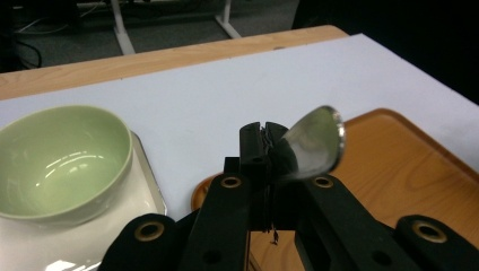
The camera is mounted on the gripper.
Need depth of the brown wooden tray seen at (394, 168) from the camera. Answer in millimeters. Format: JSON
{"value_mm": 341}

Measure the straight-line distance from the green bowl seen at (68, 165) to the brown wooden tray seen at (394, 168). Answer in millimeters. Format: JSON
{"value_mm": 410}

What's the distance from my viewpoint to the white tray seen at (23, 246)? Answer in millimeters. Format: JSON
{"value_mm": 218}

